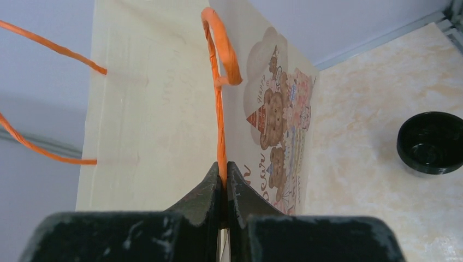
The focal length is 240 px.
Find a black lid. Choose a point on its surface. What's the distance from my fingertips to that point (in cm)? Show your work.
Where the fingertips would meet: pixel (225, 165), depth ~ 14.9 cm
Black lid: pixel (429, 138), depth ~ 40.8 cm
Forward = object depth - fingertip depth = 40.8 - 14.9 = 25.9 cm
Right of the fingertips ~ 35.1 cm
Down from the fingertips ~ -0.9 cm
Total distance = sqrt(forward**2 + right**2 + down**2) = sqrt(25.9**2 + 35.1**2 + (-0.9)**2) = 43.6 cm
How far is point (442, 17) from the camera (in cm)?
53.4
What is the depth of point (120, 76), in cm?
23.2
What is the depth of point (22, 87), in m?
0.591
